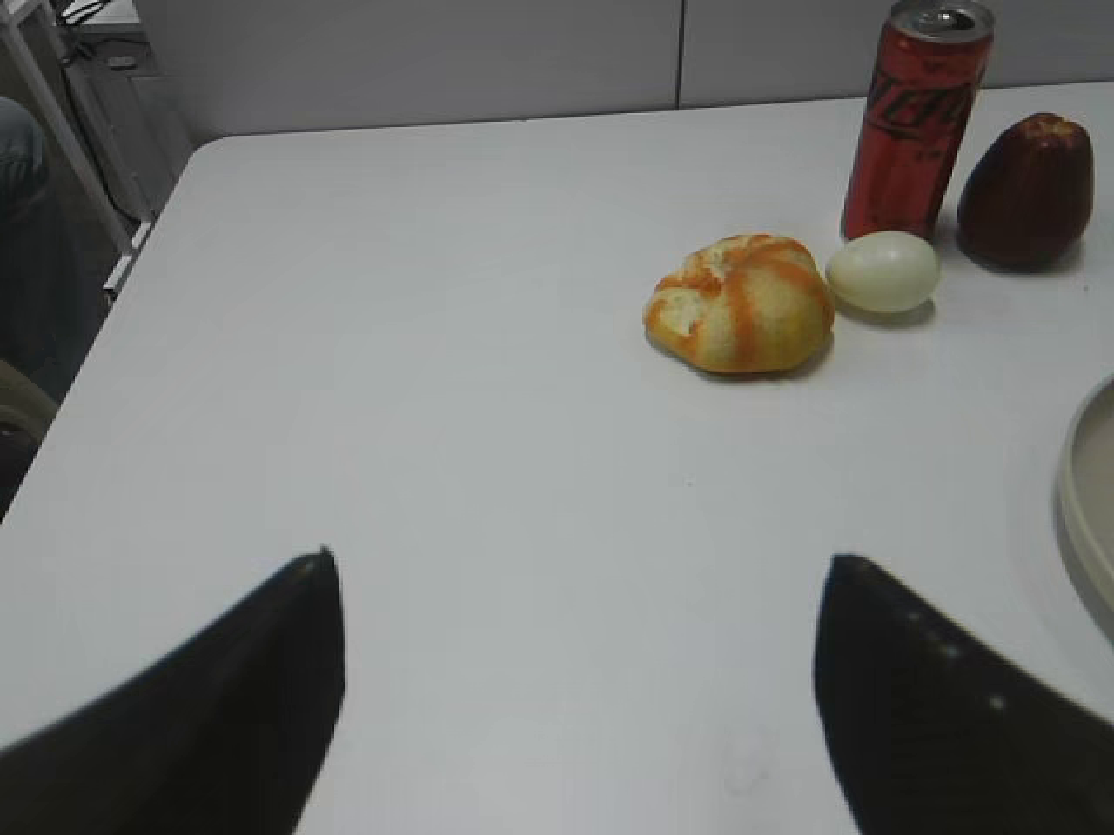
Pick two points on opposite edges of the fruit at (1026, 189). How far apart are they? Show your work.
Real span ≈ 9.4 cm
Opposite edges: (1026, 119), (1026, 272)
Span in the image = 272 − 119 = 153 px
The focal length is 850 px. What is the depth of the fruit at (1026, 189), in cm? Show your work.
Depth = focal length × real span / span in the image = 850 × 9.4 / 153 = 52.2 cm
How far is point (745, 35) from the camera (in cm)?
64.5
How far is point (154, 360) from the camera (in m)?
0.513
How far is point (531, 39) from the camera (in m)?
0.652
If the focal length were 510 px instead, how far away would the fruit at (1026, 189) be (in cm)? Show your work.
Depth = focal length × real span / span in the image = 510 × 9.4 / 153 = 31.3 cm
